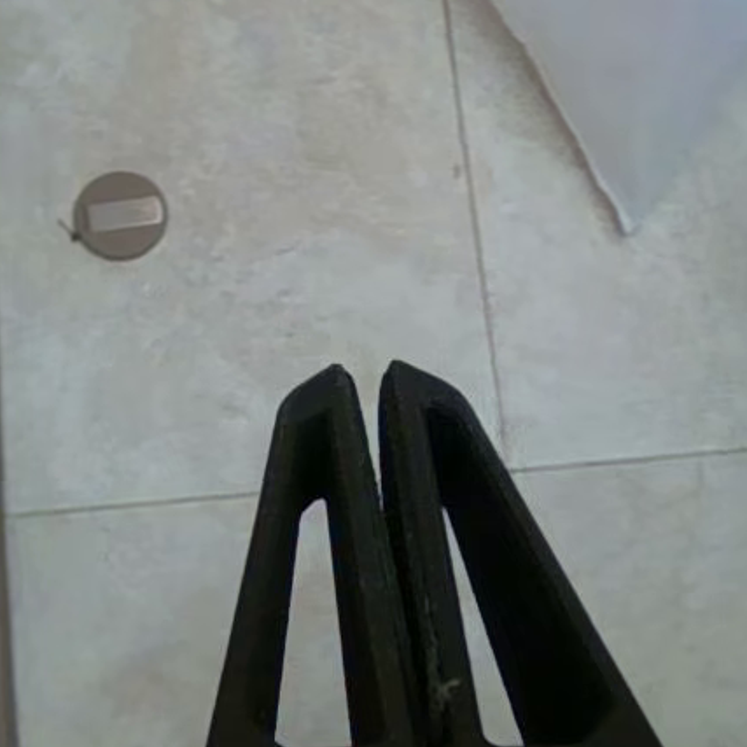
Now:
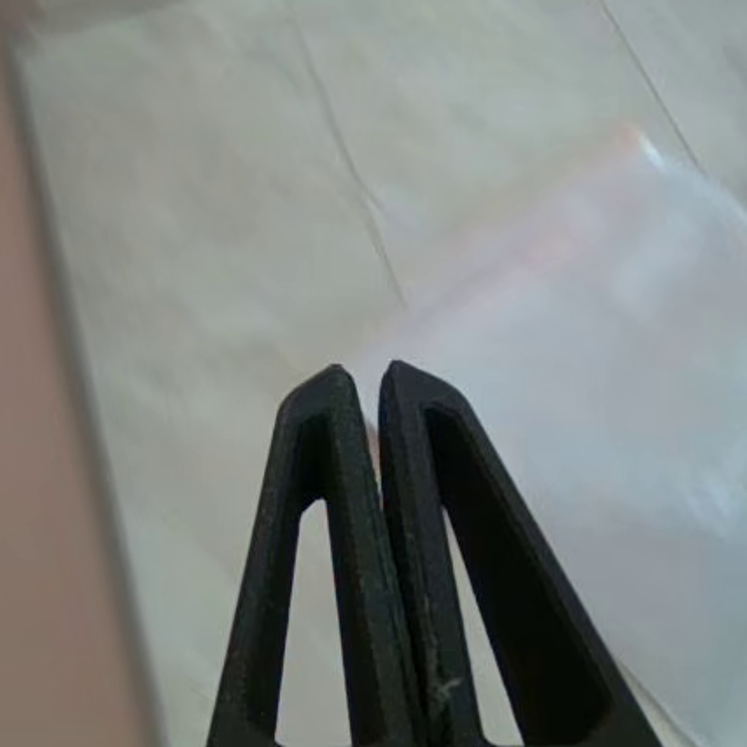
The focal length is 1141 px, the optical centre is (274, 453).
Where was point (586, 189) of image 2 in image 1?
out of view
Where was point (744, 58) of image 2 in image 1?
out of view
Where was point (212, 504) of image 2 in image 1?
out of view
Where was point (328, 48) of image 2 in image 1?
out of view
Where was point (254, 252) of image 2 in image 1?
out of view
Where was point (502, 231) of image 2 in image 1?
out of view
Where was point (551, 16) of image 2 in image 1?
out of view
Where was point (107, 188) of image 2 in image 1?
out of view
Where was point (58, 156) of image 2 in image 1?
out of view
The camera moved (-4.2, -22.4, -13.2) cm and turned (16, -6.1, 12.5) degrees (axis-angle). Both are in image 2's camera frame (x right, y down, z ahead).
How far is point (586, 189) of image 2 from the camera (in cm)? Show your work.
In image 1: out of view, so can't triangulate
Depth ≈ 101.9 cm
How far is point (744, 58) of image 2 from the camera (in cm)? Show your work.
In image 1: out of view, so can't triangulate
Depth ≈ 108.6 cm
